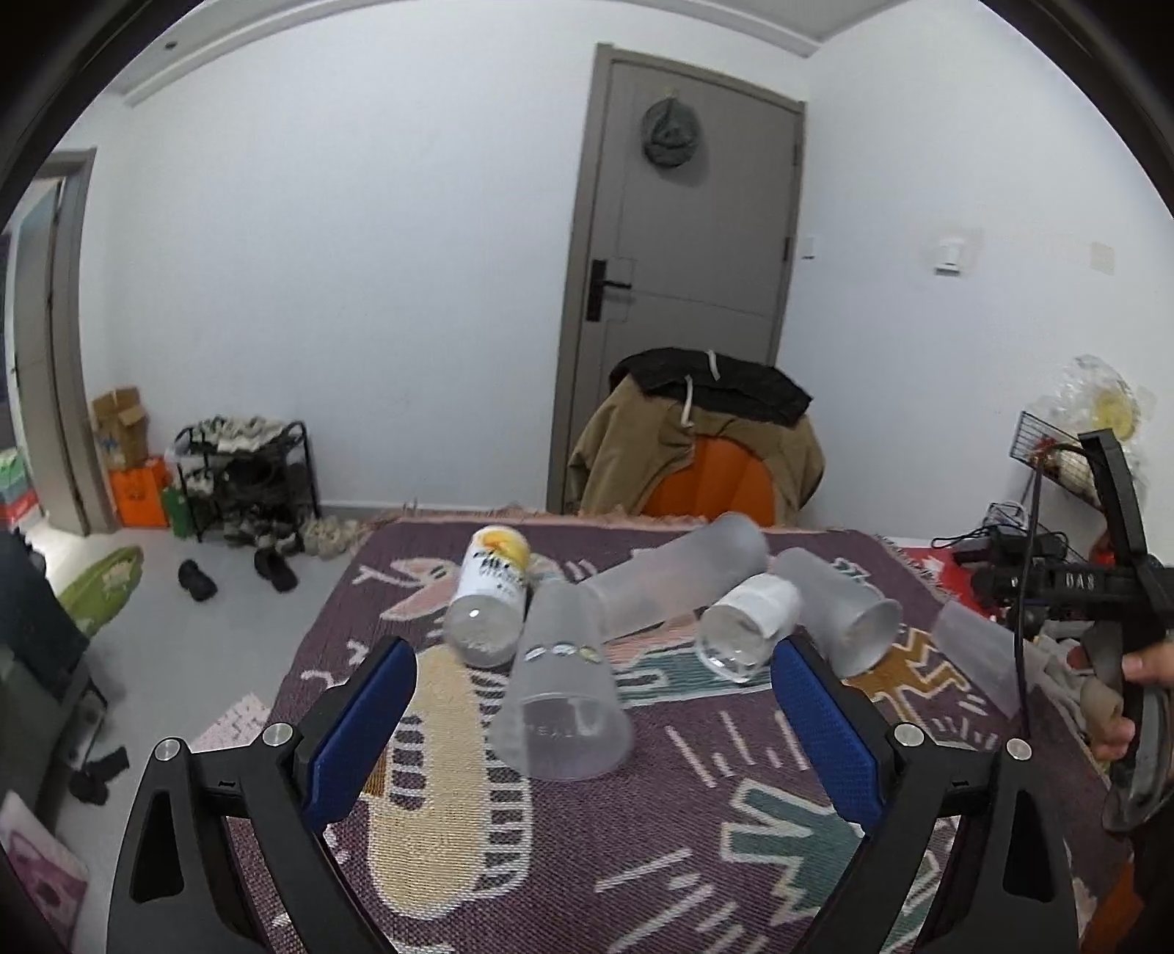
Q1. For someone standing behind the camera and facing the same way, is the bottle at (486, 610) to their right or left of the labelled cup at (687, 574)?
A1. Left.

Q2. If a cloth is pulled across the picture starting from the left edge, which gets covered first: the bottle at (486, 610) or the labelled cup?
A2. The bottle.

